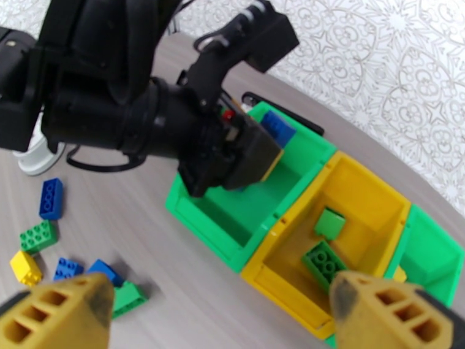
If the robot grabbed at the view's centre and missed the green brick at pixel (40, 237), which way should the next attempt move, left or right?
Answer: left
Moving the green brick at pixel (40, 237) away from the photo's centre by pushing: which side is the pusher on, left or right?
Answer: right
